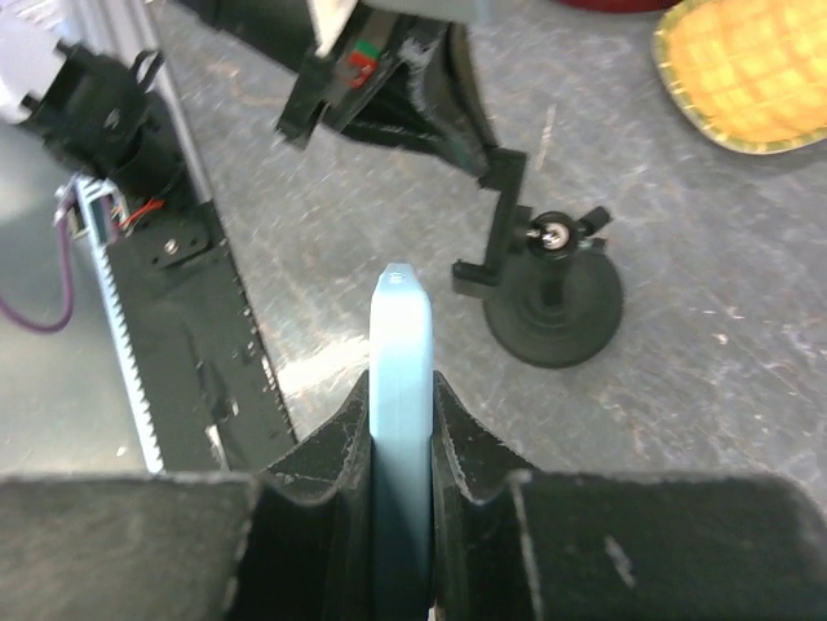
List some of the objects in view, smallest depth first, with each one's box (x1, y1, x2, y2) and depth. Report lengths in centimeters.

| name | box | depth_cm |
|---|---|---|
| black round stand | [483, 213, 624, 369] | 40.9 |
| yellow cloth | [654, 0, 827, 154] | 45.1 |

